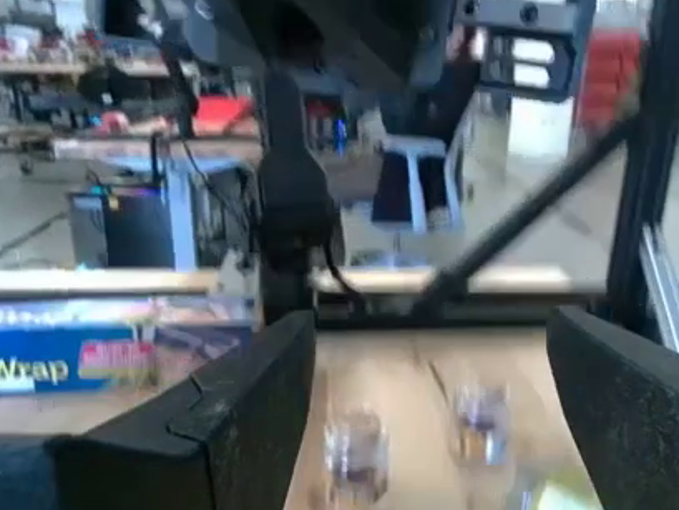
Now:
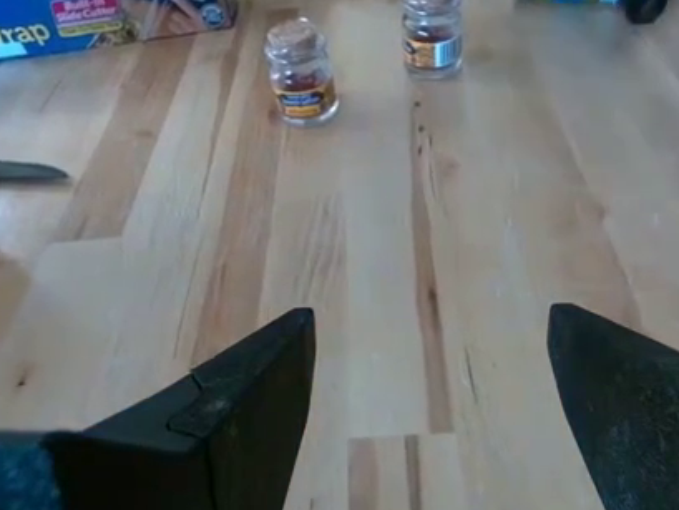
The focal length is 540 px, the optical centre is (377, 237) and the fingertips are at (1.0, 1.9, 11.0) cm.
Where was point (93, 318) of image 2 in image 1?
out of view
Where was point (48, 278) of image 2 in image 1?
out of view
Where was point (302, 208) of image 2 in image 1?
out of view
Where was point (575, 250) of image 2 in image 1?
out of view
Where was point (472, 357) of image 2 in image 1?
out of view
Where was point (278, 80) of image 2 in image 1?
[332, 468]
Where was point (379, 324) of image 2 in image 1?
out of view
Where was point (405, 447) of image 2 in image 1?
out of view
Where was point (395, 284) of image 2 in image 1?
out of view
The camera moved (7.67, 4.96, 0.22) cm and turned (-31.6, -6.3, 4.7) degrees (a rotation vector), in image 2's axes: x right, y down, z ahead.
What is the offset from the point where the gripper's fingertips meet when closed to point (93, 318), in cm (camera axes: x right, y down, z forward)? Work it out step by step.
Match in image 1: out of view, so can't triangulate
Estimated depth ~ 26.9 cm
Right of the camera ~ -14.3 cm
Down from the camera ~ 4.1 cm
From the fingertips = (right, down, depth) - fingertips = (-14.3, 4.1, 26.9) - (1.0, 1.9, 11.0) = (-15.3, 2.2, 15.9) cm
Between the fingers? no
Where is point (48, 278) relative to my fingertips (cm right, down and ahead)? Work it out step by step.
Match in image 1: out of view, so can't triangulate
Estimated depth ~ 29.1 cm
Right of the camera ~ -17.9 cm
Down from the camera ~ 2.2 cm
From the fingertips = (right, down, depth) - fingertips = (-17.9, 2.2, 29.1) - (1.0, 1.9, 11.0) = (-18.9, 0.3, 18.1) cm
Between the fingers? no
